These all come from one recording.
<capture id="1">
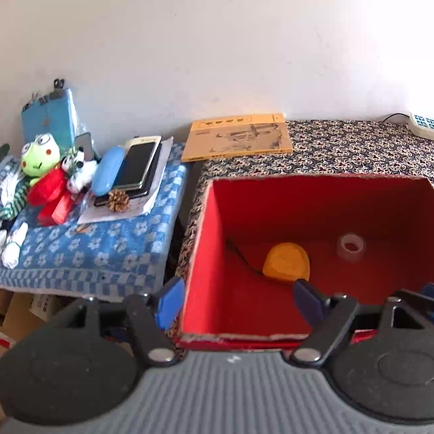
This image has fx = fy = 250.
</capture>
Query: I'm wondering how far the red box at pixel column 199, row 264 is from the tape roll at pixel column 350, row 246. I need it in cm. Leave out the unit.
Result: 23.5
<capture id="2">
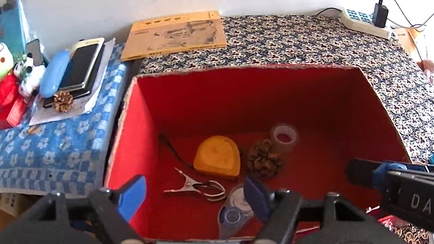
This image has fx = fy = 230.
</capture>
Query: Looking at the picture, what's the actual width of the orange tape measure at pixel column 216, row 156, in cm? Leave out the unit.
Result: 6.0
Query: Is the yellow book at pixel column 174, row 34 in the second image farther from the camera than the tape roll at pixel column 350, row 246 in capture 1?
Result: Yes.
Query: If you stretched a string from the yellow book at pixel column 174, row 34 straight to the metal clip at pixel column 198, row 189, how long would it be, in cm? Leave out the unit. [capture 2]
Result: 40.1
